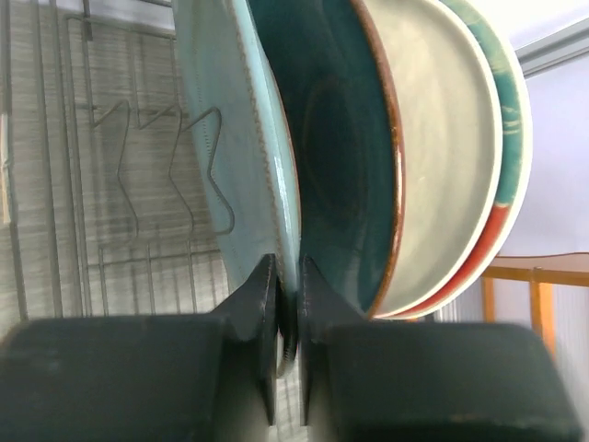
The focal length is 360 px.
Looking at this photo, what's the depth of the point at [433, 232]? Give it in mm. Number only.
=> 194
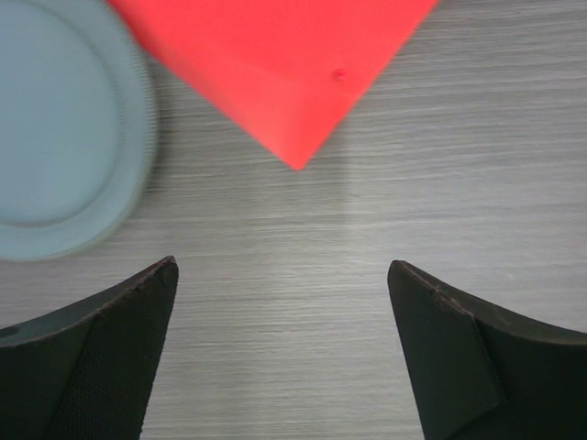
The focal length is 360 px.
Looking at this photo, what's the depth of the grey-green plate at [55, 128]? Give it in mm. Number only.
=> 273
